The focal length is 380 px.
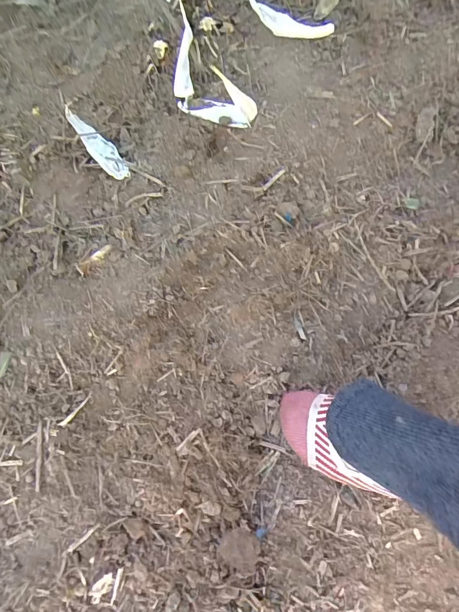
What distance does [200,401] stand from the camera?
1.590 feet

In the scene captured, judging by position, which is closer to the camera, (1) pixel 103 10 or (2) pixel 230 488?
(2) pixel 230 488

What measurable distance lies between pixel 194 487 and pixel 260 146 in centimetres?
49.0

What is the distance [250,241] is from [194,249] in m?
0.08

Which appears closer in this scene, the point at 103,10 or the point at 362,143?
the point at 362,143

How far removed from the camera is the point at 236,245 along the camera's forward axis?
54.8cm

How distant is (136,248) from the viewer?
0.56 metres

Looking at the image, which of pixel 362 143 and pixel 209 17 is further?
pixel 209 17

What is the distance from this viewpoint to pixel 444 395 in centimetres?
49.2

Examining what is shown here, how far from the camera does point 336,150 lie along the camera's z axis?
1.906ft

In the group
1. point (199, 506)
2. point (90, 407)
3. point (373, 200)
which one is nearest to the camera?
point (199, 506)

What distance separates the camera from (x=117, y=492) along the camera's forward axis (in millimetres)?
461

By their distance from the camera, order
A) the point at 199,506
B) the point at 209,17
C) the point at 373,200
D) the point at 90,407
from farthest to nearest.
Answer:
the point at 209,17 > the point at 373,200 > the point at 90,407 > the point at 199,506

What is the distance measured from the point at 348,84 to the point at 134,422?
1.992ft

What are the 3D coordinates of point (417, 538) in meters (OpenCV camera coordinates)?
(0.232, 0.286, 0.467)

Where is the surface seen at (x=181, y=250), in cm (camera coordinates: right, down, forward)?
(-6.9, -7.9, 53.8)

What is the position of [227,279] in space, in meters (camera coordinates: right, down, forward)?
(-0.003, -0.037, 0.530)

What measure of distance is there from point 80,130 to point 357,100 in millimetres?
454

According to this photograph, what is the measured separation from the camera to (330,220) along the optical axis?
0.56 metres

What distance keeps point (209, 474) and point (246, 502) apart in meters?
0.06

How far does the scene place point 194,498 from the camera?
1.467 ft

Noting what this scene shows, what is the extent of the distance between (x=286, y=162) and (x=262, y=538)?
0.51m

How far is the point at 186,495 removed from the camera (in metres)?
0.45
